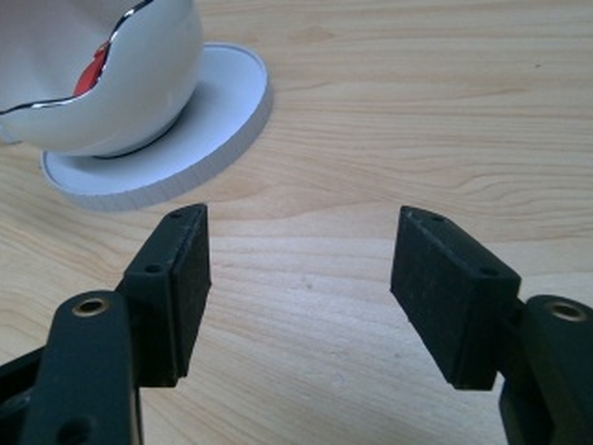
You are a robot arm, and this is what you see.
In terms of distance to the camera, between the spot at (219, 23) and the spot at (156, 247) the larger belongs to the spot at (219, 23).
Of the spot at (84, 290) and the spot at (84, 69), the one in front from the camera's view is the spot at (84, 290).
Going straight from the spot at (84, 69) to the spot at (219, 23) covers 149 mm.
